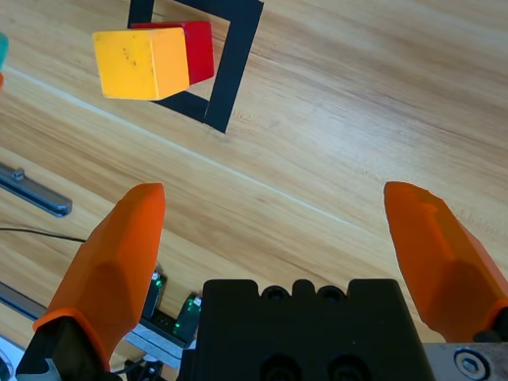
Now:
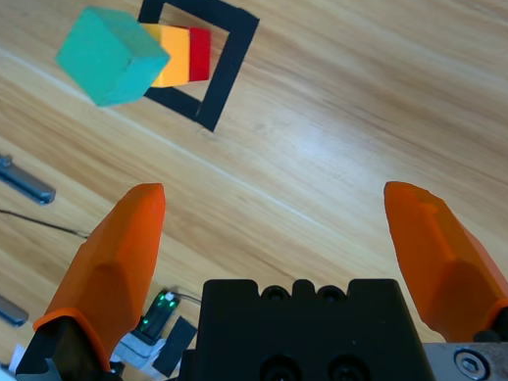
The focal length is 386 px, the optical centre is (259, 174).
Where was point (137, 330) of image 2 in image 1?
[168, 333]
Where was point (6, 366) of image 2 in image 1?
hidden
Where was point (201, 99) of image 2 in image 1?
[208, 98]
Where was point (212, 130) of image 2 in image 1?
[223, 131]
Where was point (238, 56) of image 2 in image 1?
[243, 47]
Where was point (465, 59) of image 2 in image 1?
out of view
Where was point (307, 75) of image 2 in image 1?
[323, 63]
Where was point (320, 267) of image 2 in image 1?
[352, 267]
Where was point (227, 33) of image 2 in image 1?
[227, 23]
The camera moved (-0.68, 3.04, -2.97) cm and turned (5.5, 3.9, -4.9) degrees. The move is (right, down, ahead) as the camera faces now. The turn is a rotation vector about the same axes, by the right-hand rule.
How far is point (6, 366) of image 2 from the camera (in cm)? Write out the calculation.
Same point in image 1: hidden, so can't triangulate
Depth by eye ≈ 52.8 cm
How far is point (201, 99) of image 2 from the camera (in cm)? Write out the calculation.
Same point in image 1: (208, 98)
Lens distortion: small
Without the rotation = (208, 98) rotated by (-5.5, -3.9, 4.9) degrees = (187, 130)
Disparity in y = 130 − 99 = 31 px
Pixels from centre = 130 − 174 = -44 px
Depth = (focal length × move down − pixels from centre × move ahead) / disparity = (386 × 3.04 − (-44) × (-2.97)) / 31 = (1173.44 − 130.68) / 31 = 1042.76 / 31 = 33.6 cm
